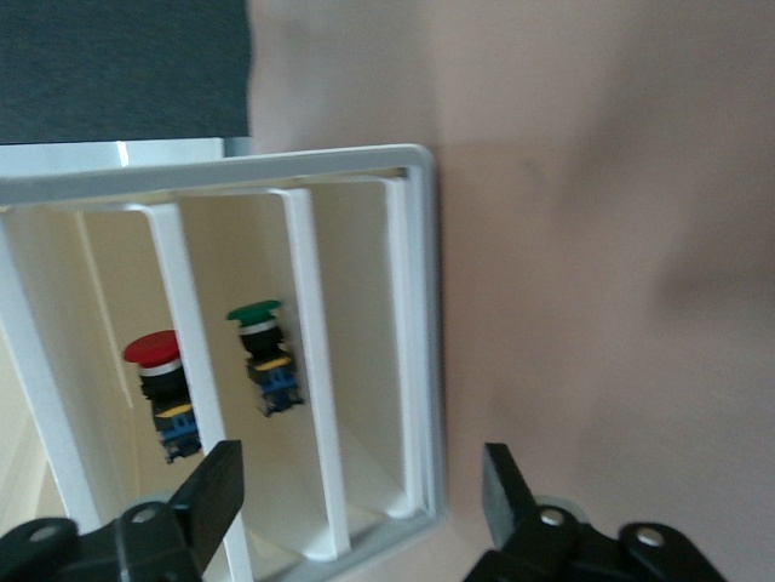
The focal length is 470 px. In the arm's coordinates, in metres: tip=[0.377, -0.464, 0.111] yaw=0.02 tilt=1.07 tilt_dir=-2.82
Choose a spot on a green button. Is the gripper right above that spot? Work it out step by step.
Green button: pixel (265, 355)
Going straight down, the gripper lands at: (585, 382)
Gap right in the picture ≈ -0.189 m
Gap up in the picture ≈ -0.041 m (measured parallel to the ground, though from here the point appears above the landing spot)
Picture right, in the arm's axes = (cos(yaw), sin(yaw)) = (cos(0.02), sin(0.02)) = (1.000, 0.020)
Picture up, in the arm's axes = (-sin(yaw), cos(yaw)) = (-0.020, 1.000)
Move = gap right × picture right + gap up × picture up = -0.189 × (1.000, 0.020) + (-0.041) × (-0.020, 1.000) = (-0.188, -0.045) m
Target = tip + move = (0.377, -0.464) + (-0.188, -0.045) = (0.189, -0.509) m
Length of the move = √((-0.188)² + (-0.045)²) = 0.193 m
Lined up (within 0.02 m)? 0.193 ≥ 0.02, so no
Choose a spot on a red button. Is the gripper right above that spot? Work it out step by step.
Red button: pixel (159, 389)
Going straight down, the gripper lands at: (585, 382)
Gap right in the picture ≈ -0.180 m
Gap up in the picture ≈ -0.041 m
Picture right, in the arm's axes = (cos(yaw), sin(yaw)) = (cos(0.02), sin(0.02)) = (1.000, 0.020)
Picture up, in the arm's axes = (-sin(yaw), cos(yaw)) = (-0.020, 1.000)
Move = gap right × picture right + gap up × picture up = -0.180 × (1.000, 0.020) + (-0.041) × (-0.020, 1.000) = (-0.179, -0.045) m
Target = tip + move = (0.377, -0.464) + (-0.179, -0.045) = (0.198, -0.509) m
Length of the move = √((-0.179)² + (-0.045)²) = 0.185 m
Lined up (within 0.02 m)? 0.185 ≥ 0.02, so no
